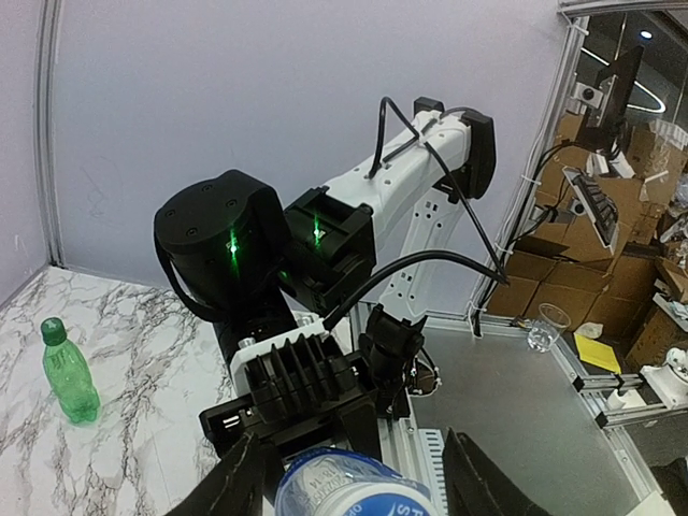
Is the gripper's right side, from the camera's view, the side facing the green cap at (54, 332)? no
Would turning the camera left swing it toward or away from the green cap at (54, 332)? toward
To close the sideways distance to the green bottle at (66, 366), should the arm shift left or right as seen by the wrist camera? left
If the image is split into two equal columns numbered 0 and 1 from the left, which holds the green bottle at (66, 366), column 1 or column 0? column 0
